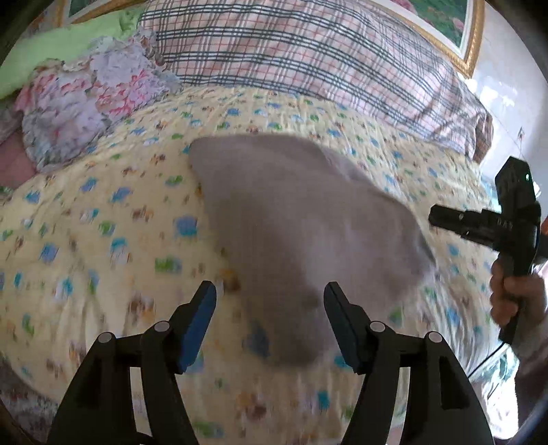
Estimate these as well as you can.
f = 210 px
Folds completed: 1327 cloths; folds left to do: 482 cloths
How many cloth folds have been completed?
1327 cloths have been folded.
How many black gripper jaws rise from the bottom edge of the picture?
Two
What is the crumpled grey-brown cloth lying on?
A bed with a patterned cover
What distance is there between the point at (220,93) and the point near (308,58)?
24.6cm.
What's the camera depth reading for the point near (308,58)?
40.0cm.
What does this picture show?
A crumpled grey-brown cloth lies on a patterned bed, with black gripper jaws in front of it and another handheld gripper at the right.
